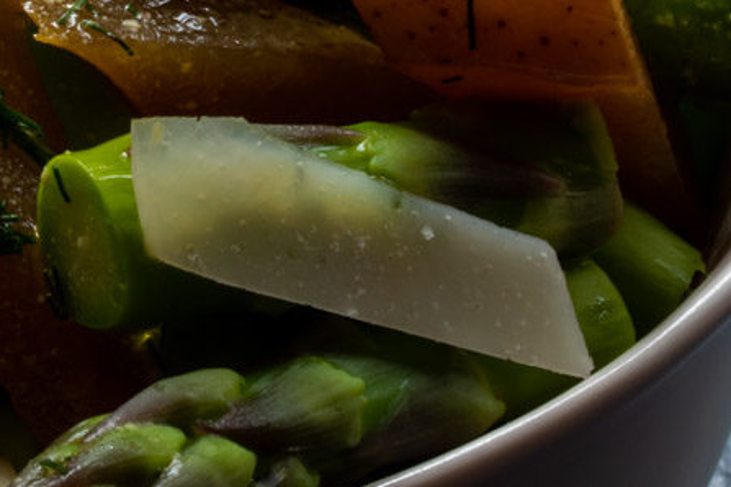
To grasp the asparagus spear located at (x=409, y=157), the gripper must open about 1.4 cm.
